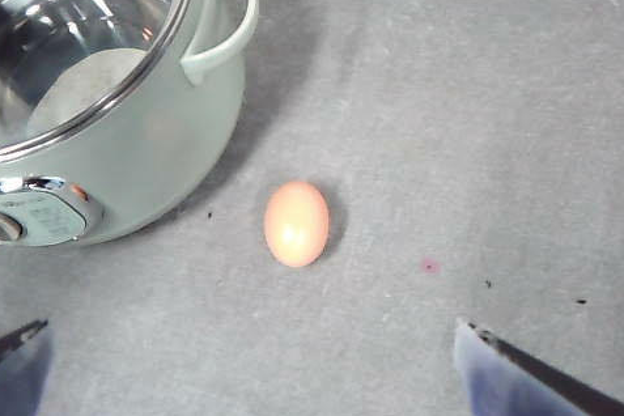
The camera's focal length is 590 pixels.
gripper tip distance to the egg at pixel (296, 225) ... 24 cm.
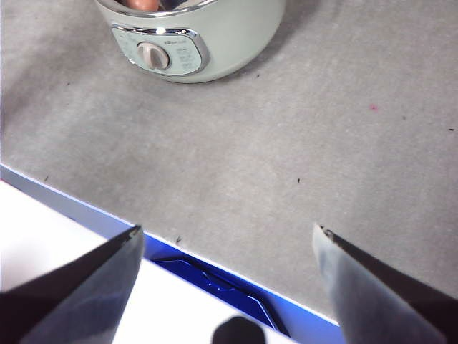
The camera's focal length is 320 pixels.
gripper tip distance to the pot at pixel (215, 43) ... 30 cm.
